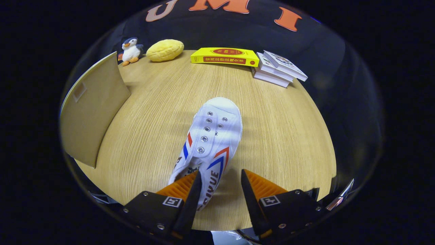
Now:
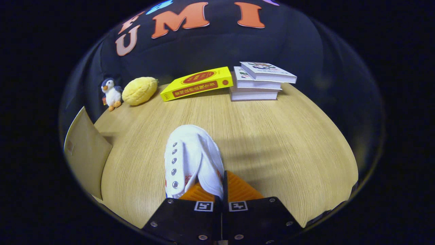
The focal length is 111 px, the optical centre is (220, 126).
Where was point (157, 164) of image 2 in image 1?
[190, 110]
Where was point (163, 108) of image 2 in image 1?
[191, 67]
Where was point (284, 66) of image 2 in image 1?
[299, 65]
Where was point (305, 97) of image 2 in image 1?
[308, 94]
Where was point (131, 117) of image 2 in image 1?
[155, 70]
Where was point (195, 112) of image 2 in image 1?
[224, 77]
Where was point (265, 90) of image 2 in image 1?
[281, 78]
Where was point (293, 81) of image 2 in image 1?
[304, 79]
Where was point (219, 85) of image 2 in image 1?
[246, 63]
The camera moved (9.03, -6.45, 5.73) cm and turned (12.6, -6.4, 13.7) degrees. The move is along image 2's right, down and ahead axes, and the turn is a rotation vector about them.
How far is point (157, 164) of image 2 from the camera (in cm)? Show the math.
Same point in image 1: (190, 110)
Lens distortion: too large to triangulate
Depth ≈ 19.6 cm
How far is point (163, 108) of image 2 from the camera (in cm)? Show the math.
Same point in image 1: (191, 67)
Lens distortion: too large to triangulate
Depth ≈ 35.5 cm
